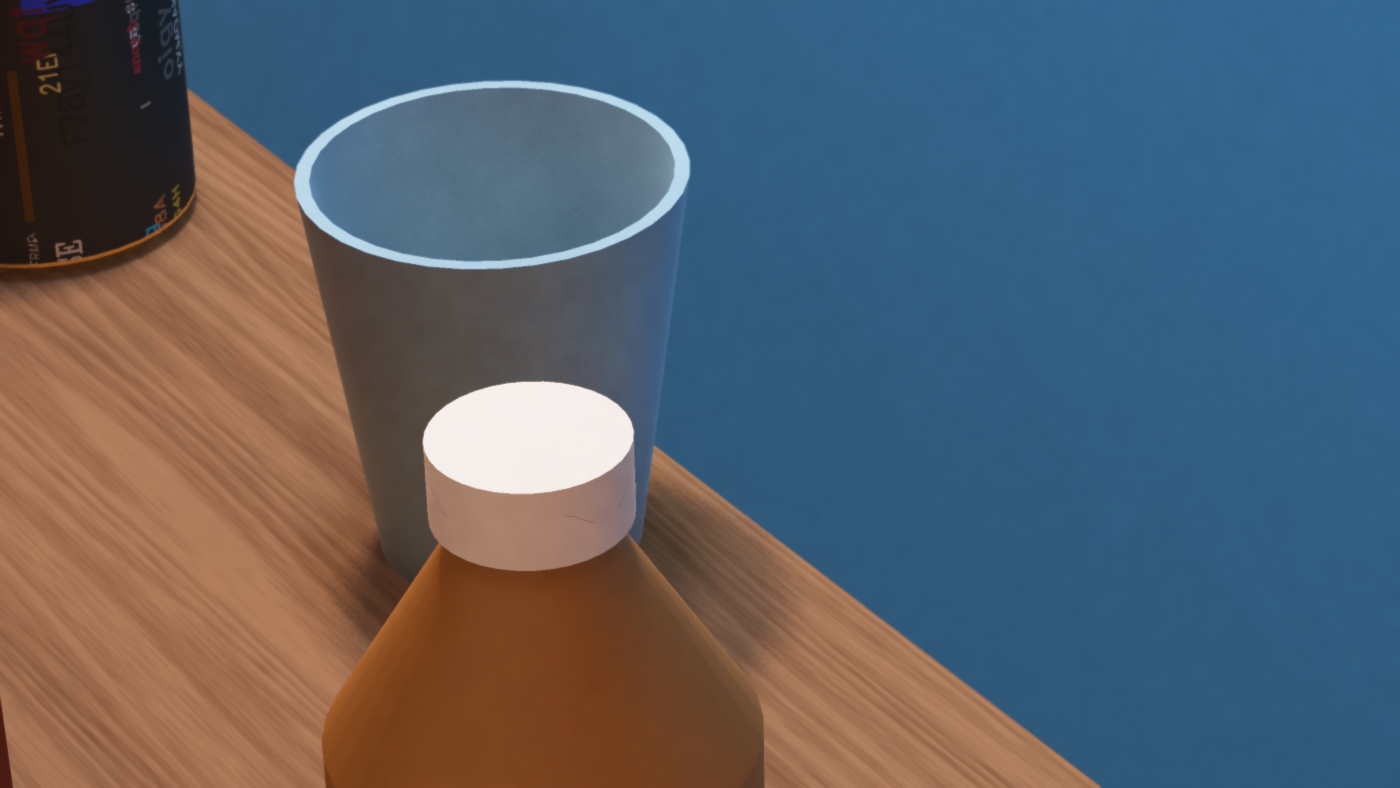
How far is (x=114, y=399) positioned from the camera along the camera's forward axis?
2.947 ft

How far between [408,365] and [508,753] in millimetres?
237

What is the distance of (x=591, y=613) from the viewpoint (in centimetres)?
56.3

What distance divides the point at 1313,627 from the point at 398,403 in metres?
0.410

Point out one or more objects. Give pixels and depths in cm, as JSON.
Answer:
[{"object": "cup", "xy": [490, 315], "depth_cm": 77.6}]

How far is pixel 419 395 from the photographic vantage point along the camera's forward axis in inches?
31.20

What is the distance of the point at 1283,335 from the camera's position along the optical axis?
1094 millimetres

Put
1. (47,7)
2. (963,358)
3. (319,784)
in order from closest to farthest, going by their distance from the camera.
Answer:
1. (319,784)
2. (47,7)
3. (963,358)

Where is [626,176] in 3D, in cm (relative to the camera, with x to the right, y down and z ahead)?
(-1.5, -4.6, 82.9)

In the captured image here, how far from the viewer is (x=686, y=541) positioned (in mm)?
844

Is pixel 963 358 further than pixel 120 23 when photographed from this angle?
Yes

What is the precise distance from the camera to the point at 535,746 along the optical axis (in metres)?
0.561

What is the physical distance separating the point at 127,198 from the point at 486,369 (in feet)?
0.623

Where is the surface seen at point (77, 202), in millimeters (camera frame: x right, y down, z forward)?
(-148, -45, 937)

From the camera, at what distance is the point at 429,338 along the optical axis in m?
0.782

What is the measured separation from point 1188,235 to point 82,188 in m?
0.337

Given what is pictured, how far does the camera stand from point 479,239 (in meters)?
0.847

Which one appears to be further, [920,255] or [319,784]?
[920,255]
